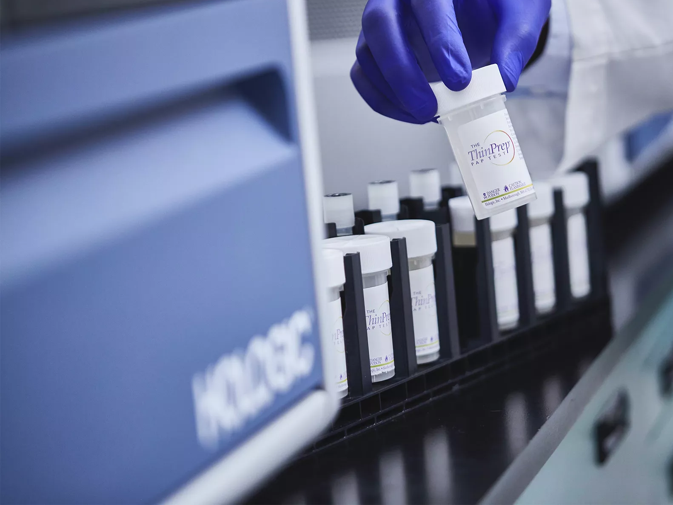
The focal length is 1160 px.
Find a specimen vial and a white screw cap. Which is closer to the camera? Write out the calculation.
Specimen vial: at (484, 143), depth ≈ 54.9 cm
White screw cap: at (412, 234), depth ≈ 60.7 cm
Compare the depths: 54.9 < 60.7
Closer to the camera: specimen vial
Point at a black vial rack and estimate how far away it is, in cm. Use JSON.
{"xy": [471, 309], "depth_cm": 67.4}
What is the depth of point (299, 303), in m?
0.436
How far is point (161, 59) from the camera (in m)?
0.390
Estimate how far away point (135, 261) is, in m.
0.385
